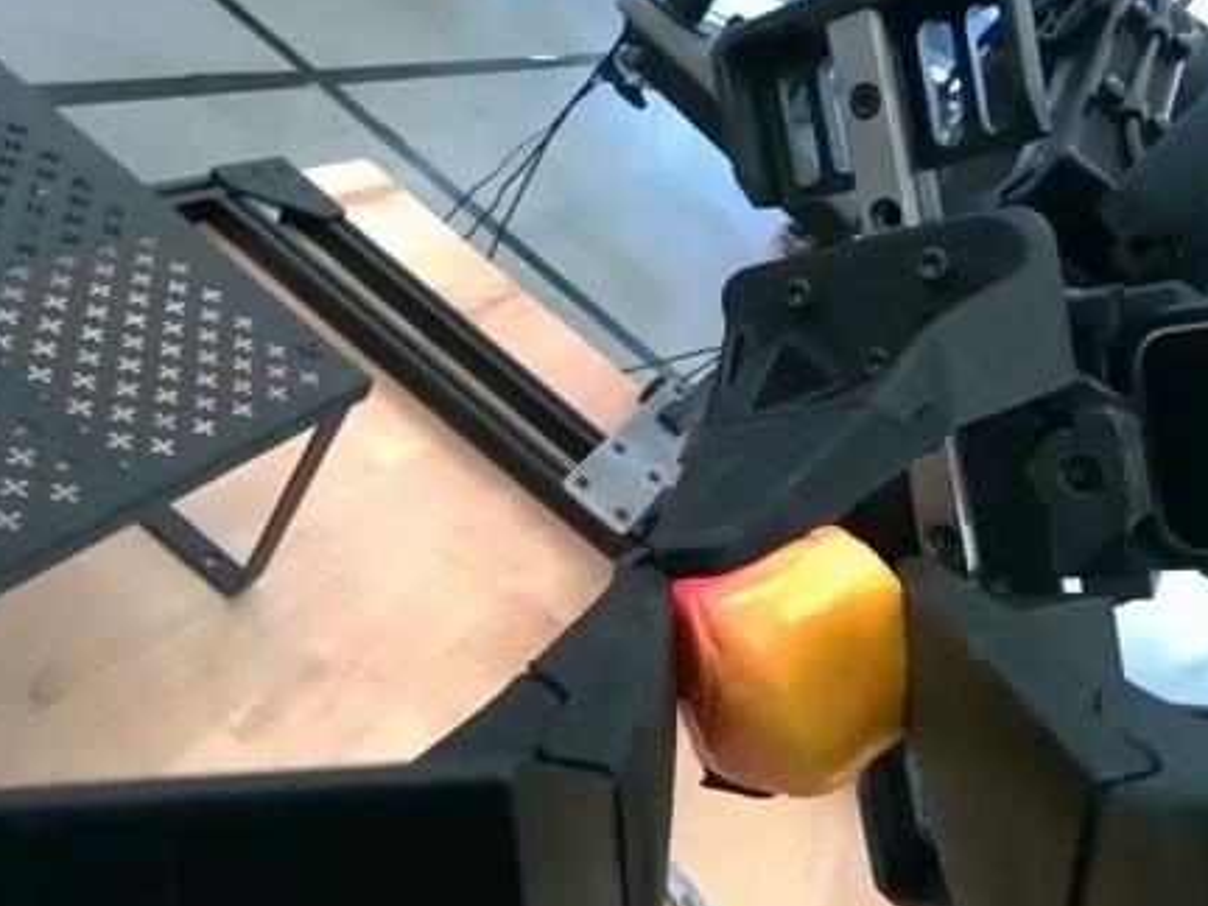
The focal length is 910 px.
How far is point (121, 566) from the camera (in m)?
0.385
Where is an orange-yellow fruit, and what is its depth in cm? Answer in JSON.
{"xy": [781, 655], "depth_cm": 9.3}
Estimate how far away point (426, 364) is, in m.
0.569
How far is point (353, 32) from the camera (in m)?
2.845
